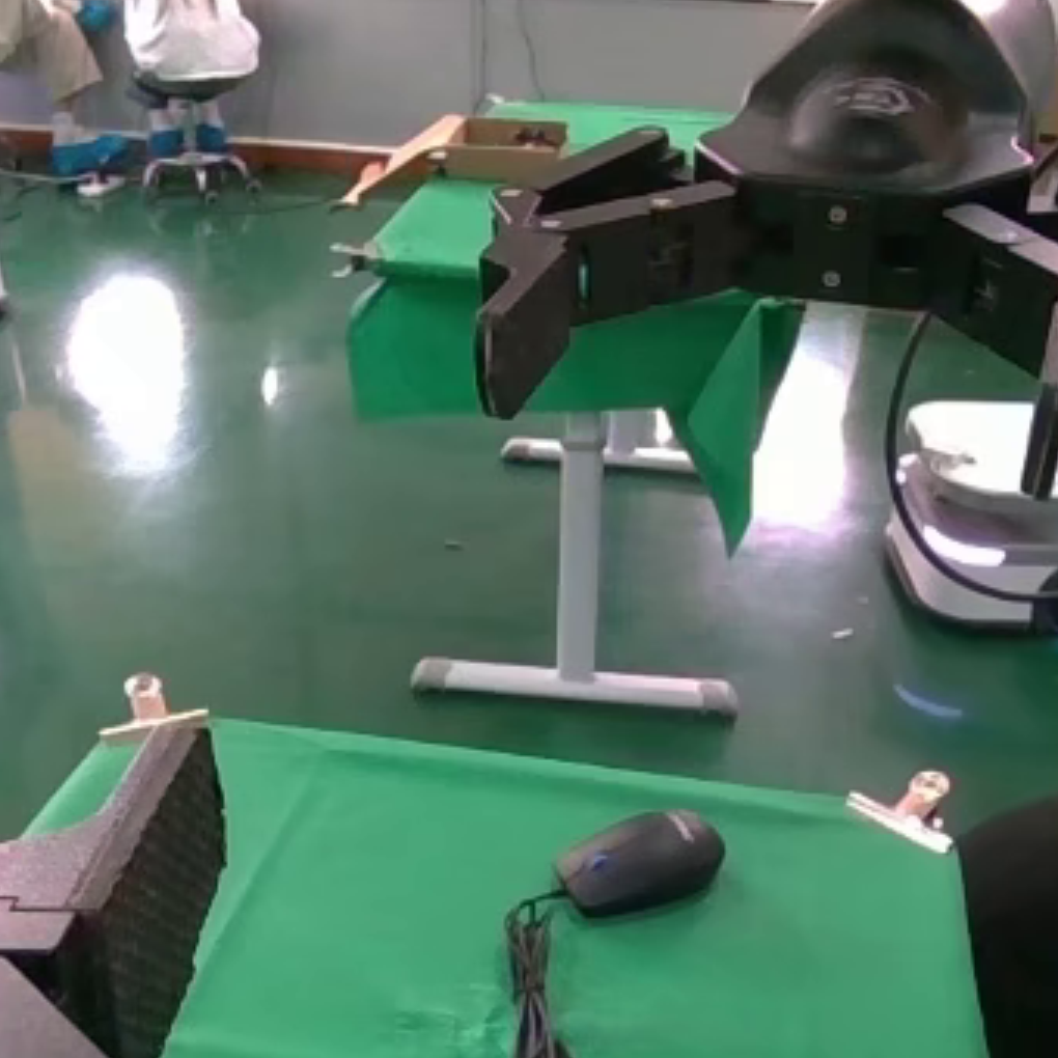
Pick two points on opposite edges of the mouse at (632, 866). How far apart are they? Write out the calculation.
Physical span ≈ 10.3 cm
Endpoints: (565, 891), (717, 836)
Apparent span = √((717 − 565)² + (891 − 836)²) = 162 px
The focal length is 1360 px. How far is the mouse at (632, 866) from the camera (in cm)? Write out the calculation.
Distance from the camera = focal length × physical span ÷ apparent span = 1360 × 10.3 ÷ 162 = 86.5 cm
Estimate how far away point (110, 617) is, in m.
2.574
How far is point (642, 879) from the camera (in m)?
0.838
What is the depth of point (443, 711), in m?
2.372
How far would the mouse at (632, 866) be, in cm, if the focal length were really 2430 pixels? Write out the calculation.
Distance from the camera = focal length × physical span ÷ apparent span = 2430 × 10.3 ÷ 162 = 154.5 cm
